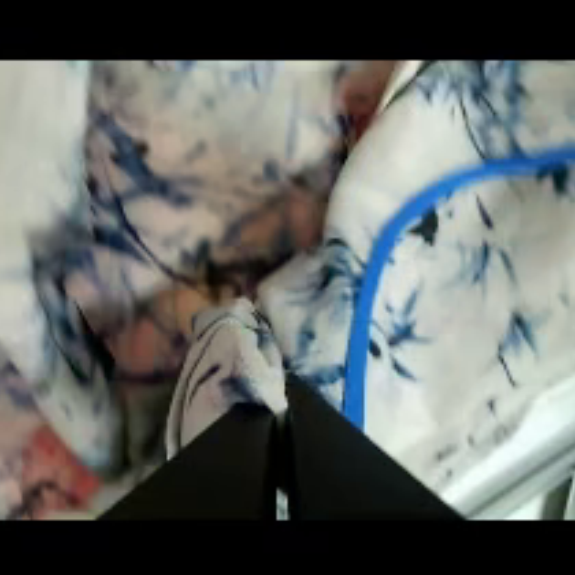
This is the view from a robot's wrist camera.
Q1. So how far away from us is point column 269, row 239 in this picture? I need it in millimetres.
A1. About 279 mm

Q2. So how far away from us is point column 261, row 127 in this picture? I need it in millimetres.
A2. About 249 mm

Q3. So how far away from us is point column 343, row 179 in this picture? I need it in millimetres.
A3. About 283 mm

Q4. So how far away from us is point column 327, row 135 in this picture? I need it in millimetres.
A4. About 273 mm

